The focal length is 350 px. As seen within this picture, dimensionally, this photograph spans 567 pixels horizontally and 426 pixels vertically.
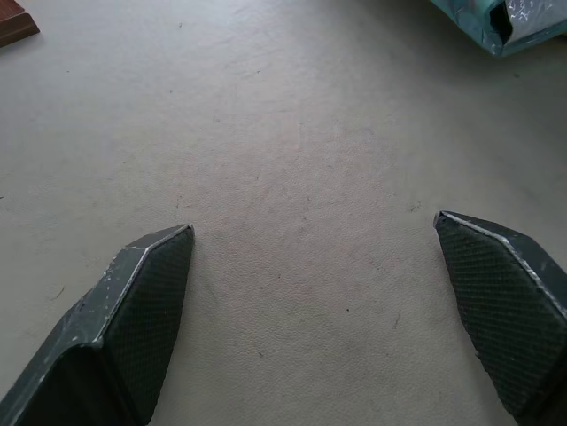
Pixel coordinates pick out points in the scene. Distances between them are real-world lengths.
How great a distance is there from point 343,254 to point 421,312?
0.026 meters

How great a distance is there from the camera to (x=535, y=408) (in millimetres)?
62

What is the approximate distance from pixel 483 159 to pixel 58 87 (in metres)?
0.165

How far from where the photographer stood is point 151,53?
0.151 meters

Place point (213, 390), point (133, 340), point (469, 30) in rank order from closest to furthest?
point (133, 340) → point (213, 390) → point (469, 30)

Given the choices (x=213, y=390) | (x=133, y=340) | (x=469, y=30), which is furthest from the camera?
(x=469, y=30)

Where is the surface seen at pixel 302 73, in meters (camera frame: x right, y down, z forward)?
(0.008, -0.059, 0.144)

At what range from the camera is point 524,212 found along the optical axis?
0.106 m

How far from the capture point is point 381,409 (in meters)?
0.084

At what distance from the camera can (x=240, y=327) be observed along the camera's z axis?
0.094m

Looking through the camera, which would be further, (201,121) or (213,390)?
(201,121)

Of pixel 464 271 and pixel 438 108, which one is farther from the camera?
pixel 438 108

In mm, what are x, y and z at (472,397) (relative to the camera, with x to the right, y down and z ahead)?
(47, 45, 85)

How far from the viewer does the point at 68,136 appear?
128 mm

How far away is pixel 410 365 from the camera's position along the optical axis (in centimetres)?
8.9

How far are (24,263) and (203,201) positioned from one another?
5.6cm

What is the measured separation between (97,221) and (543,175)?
5.76 inches

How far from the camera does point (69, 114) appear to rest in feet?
0.441

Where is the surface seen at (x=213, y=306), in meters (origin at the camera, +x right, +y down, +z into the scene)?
(-0.019, 0.026, 0.097)

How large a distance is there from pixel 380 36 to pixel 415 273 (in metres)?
0.110

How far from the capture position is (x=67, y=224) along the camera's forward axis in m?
0.109

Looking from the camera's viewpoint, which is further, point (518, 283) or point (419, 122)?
point (419, 122)

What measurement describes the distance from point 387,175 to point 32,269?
0.375ft
